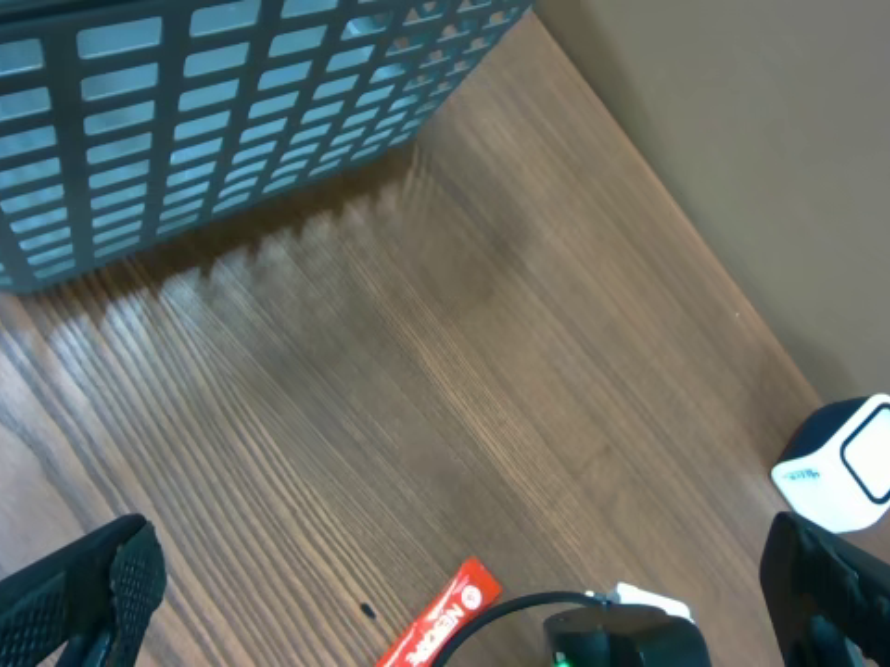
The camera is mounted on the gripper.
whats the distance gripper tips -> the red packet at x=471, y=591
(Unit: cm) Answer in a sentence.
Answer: The red packet at x=471, y=591 sits 35.4 cm from the gripper's fingertips.
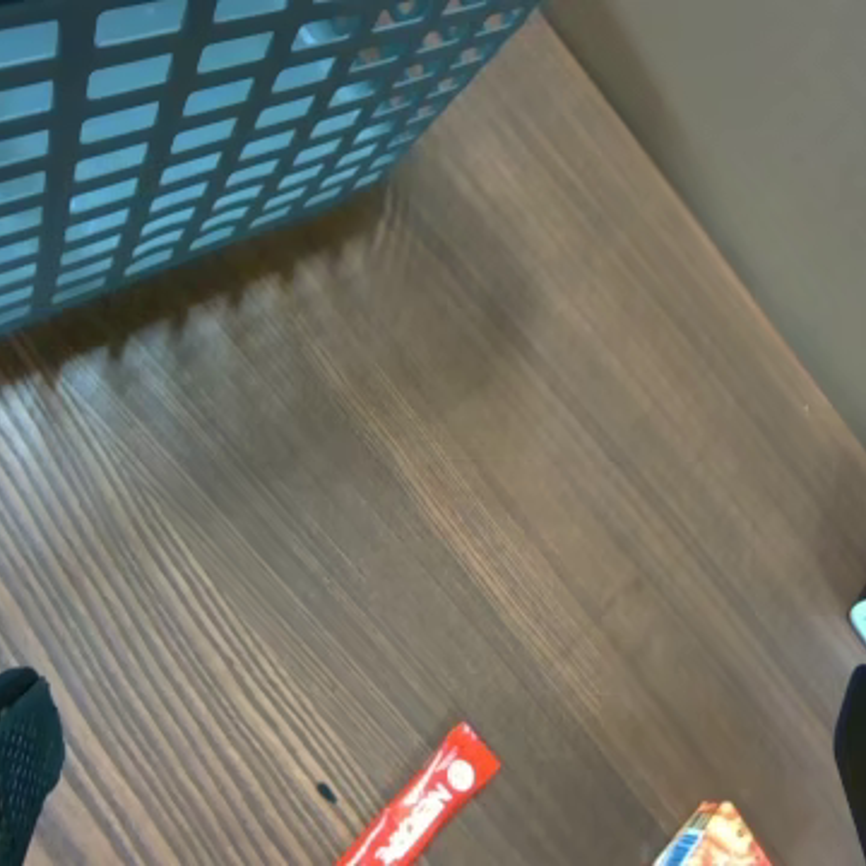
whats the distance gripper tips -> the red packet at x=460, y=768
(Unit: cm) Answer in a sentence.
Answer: The red packet at x=460, y=768 sits 35.3 cm from the gripper's fingertips.
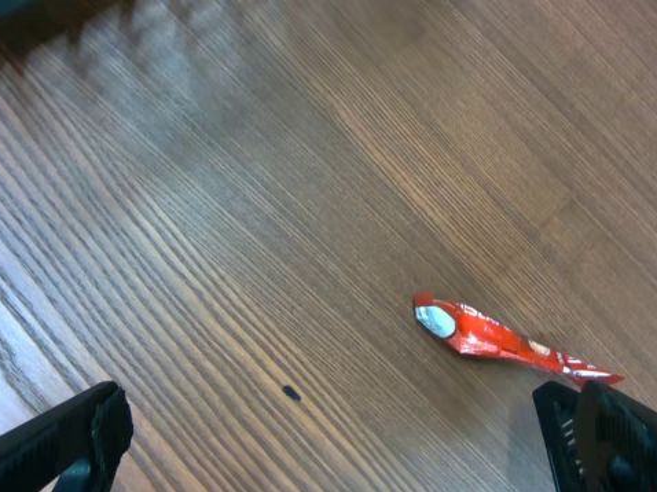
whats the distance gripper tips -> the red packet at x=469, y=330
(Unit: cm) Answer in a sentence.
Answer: The red packet at x=469, y=330 sits 21.2 cm from the gripper's fingertips.
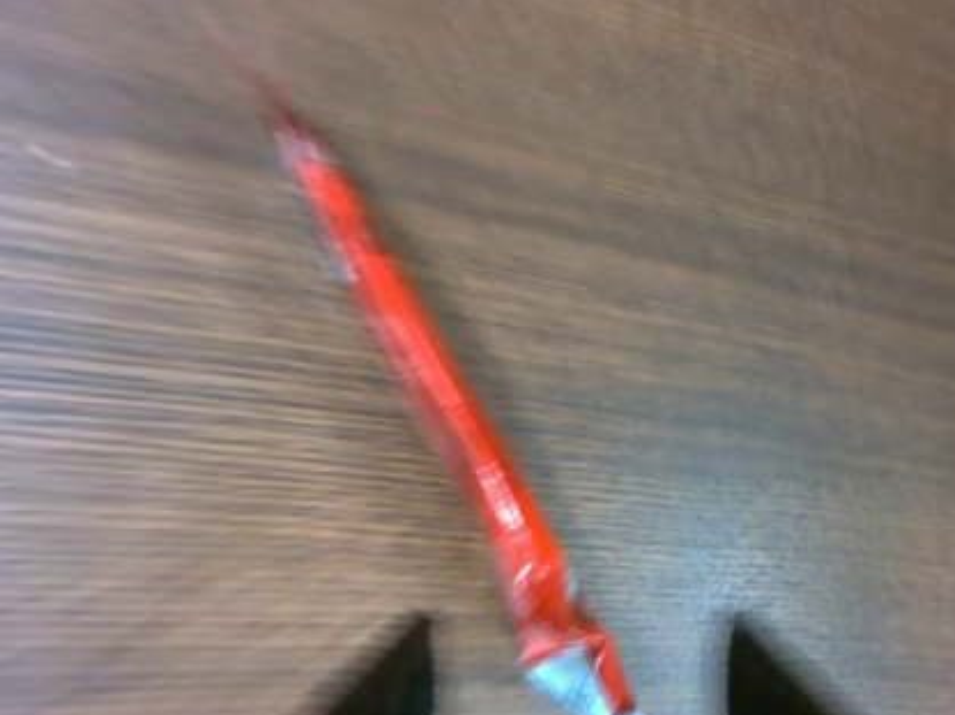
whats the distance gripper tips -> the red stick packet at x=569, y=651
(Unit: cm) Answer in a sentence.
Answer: The red stick packet at x=569, y=651 sits 7.8 cm from the gripper's fingertips.
